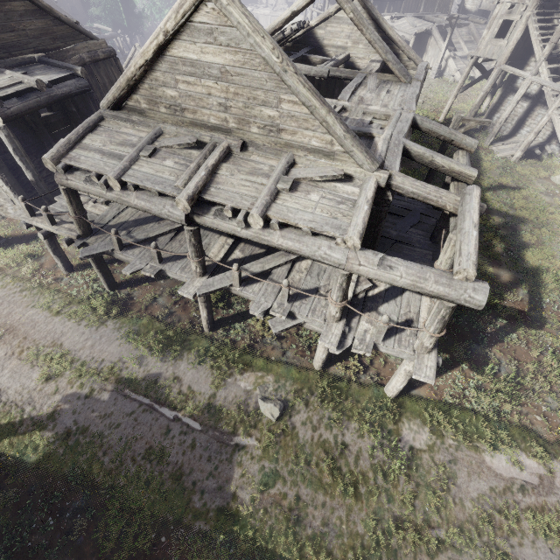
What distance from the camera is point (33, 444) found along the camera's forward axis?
802 centimetres

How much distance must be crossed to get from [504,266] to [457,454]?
375 inches

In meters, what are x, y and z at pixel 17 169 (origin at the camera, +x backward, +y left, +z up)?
(-12.91, 12.12, 5.10)

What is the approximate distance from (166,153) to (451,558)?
12.5m

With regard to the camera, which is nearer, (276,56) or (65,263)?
(276,56)

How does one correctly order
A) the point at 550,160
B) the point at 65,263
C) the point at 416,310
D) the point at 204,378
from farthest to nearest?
1. the point at 550,160
2. the point at 65,263
3. the point at 204,378
4. the point at 416,310

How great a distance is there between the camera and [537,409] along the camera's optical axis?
9.07 meters

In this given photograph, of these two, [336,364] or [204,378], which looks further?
[336,364]

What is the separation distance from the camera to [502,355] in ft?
34.0

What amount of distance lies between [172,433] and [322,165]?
343 inches

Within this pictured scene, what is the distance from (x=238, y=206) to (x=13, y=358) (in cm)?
958

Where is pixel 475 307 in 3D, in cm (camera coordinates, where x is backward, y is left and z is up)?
(-588, -411, -58)

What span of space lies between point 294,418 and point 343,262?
5.23 metres

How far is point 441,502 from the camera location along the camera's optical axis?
24.0 feet

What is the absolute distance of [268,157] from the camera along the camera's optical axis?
7.66 metres

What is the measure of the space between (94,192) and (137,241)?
1957 mm

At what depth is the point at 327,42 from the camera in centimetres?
1664

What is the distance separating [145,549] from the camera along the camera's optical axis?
671 cm

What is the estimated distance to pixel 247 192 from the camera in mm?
6965

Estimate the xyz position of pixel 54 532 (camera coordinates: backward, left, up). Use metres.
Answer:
(-6.95, 5.59, -6.27)

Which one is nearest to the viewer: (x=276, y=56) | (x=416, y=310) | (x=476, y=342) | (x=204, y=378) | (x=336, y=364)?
(x=276, y=56)

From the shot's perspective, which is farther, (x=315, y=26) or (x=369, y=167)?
(x=315, y=26)

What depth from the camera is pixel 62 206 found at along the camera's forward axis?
10.8 meters
